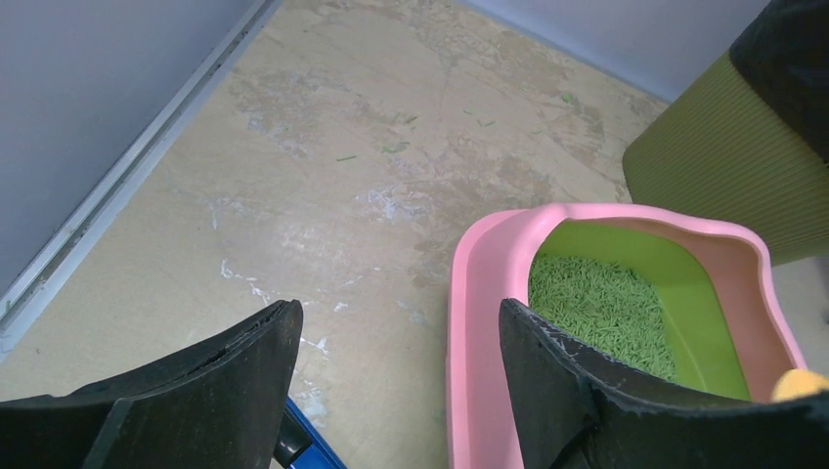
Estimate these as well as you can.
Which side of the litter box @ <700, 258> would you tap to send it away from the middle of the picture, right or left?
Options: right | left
left

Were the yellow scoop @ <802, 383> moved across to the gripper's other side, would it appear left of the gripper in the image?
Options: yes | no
yes

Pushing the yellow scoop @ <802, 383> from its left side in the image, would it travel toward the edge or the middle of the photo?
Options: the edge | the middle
the edge

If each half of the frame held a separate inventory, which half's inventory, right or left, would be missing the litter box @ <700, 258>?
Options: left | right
left

